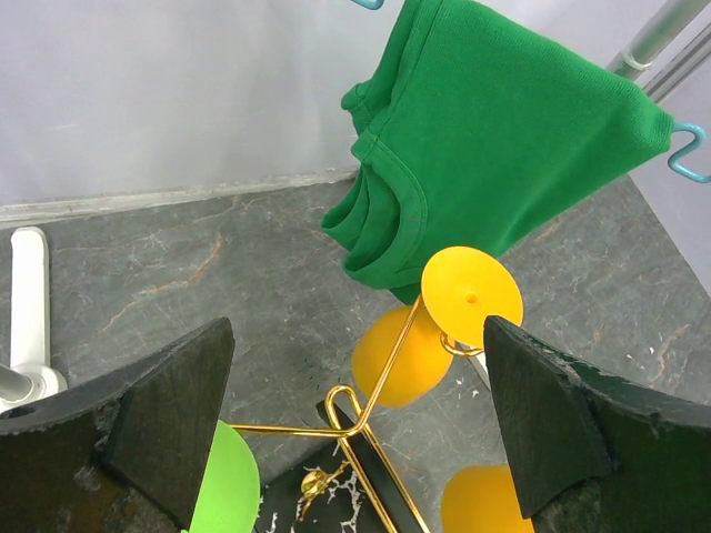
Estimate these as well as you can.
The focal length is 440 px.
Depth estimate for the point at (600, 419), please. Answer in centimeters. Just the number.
7.5
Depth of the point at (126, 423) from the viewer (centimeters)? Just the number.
8.1
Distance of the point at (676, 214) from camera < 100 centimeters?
Yes
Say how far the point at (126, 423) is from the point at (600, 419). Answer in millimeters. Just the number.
87
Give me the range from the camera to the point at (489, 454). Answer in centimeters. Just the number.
52.7
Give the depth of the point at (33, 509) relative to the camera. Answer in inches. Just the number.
2.4
